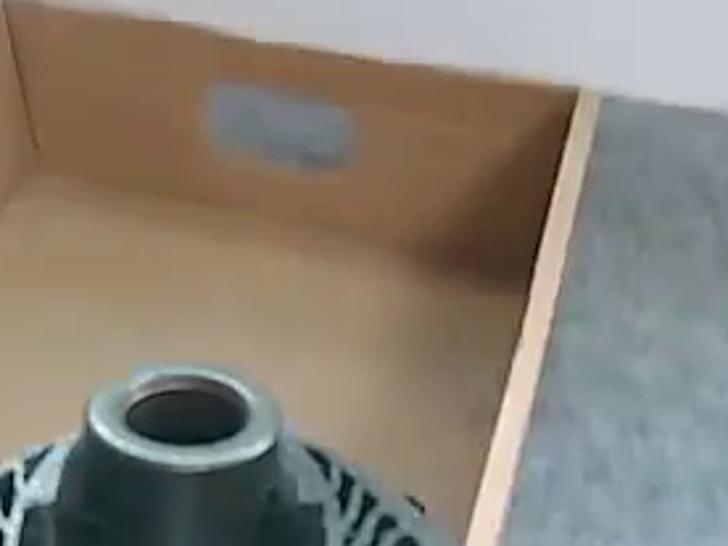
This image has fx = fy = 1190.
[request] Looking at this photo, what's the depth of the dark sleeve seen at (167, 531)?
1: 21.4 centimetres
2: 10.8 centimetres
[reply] 2
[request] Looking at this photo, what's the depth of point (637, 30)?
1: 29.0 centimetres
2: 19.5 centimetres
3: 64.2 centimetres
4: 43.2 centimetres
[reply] 4
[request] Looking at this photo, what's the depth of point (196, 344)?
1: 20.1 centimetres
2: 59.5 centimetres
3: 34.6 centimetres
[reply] 3
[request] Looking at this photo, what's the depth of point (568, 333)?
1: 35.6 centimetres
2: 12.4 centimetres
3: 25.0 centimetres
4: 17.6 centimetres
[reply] 1
